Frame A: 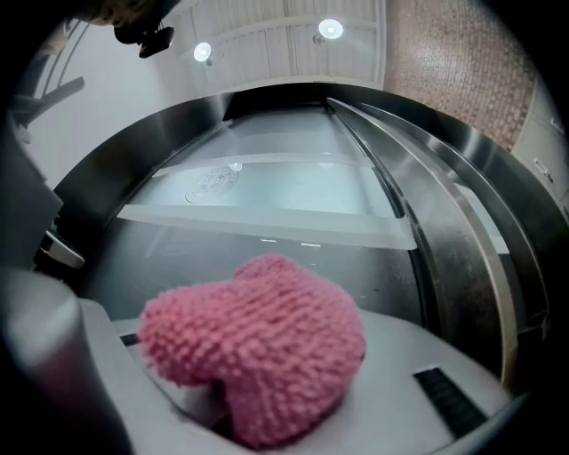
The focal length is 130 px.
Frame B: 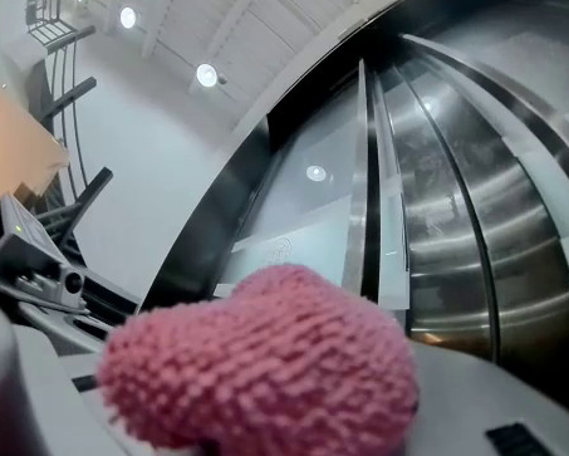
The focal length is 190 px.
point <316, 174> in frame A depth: 24.3 centimetres
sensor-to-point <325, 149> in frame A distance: 30.9 centimetres
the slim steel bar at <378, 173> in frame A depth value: 23.3 centimetres
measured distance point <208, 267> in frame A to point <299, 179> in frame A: 20.6 centimetres
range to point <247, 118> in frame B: 411.9 centimetres
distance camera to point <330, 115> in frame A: 62.7 centimetres
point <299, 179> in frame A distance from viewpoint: 23.8 centimetres
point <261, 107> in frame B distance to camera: 373.7 centimetres
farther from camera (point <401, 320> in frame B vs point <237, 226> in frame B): point <237, 226> in frame B
